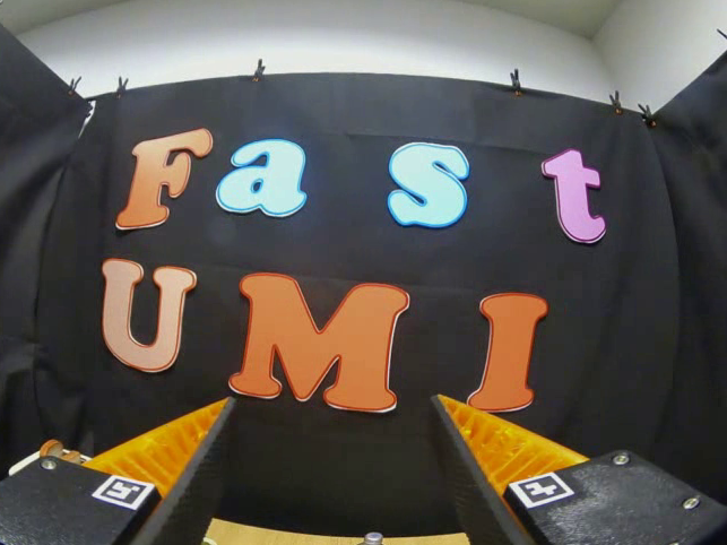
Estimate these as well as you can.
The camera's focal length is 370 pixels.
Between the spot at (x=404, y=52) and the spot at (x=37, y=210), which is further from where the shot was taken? the spot at (x=404, y=52)
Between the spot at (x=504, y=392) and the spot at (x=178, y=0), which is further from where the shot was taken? the spot at (x=178, y=0)
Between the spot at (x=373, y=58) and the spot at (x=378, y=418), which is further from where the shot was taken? the spot at (x=373, y=58)
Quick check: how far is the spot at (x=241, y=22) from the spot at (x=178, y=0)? 69cm
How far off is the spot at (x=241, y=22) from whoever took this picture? 153cm
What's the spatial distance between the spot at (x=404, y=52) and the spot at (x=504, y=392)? 179cm
